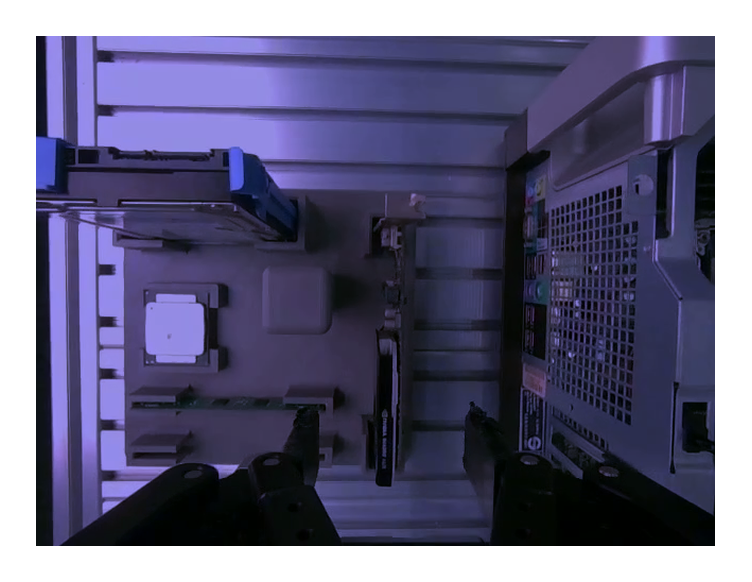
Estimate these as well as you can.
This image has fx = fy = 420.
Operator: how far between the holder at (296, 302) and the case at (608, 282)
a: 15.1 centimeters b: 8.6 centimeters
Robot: a
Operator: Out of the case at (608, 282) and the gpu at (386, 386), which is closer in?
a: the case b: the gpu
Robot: a
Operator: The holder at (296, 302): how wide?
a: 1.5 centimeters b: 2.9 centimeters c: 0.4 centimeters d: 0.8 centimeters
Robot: b
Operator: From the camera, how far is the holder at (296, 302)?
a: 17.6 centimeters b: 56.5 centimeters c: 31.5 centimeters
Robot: a
